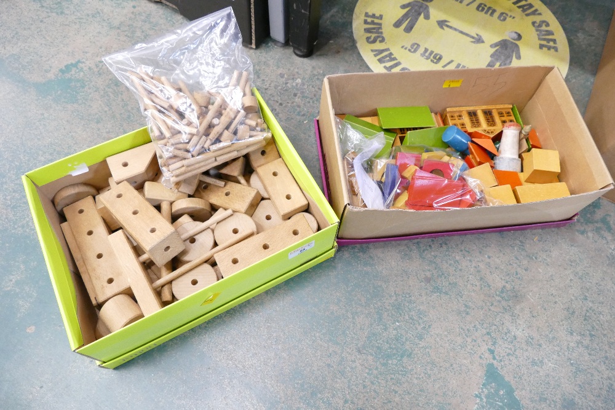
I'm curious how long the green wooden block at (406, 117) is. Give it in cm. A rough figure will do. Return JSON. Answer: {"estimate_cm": 8}
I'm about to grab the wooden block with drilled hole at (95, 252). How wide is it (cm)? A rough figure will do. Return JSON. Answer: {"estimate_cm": 4}
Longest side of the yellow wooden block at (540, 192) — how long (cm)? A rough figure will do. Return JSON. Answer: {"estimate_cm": 7}
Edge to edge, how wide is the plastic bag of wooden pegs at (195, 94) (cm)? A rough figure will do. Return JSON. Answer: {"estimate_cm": 18}
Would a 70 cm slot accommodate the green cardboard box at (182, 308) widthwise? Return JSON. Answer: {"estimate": true}
